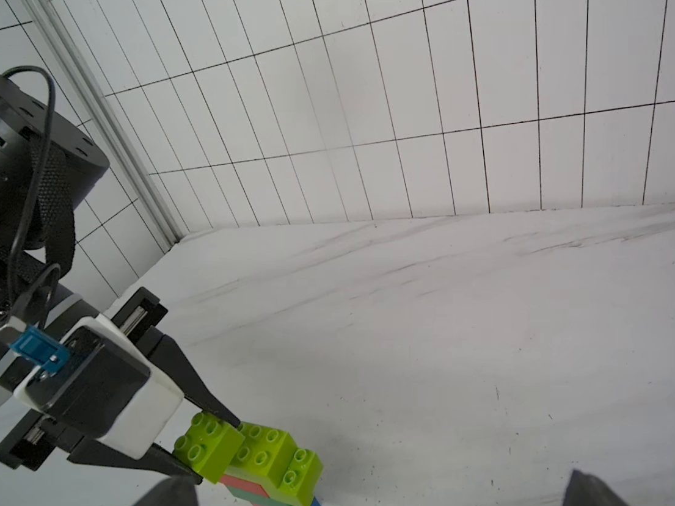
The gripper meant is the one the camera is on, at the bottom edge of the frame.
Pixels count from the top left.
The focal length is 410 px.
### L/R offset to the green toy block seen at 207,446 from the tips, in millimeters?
115 left

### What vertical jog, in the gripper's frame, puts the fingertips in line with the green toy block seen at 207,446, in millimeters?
136 down

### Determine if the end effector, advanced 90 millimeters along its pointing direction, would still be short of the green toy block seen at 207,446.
Yes.

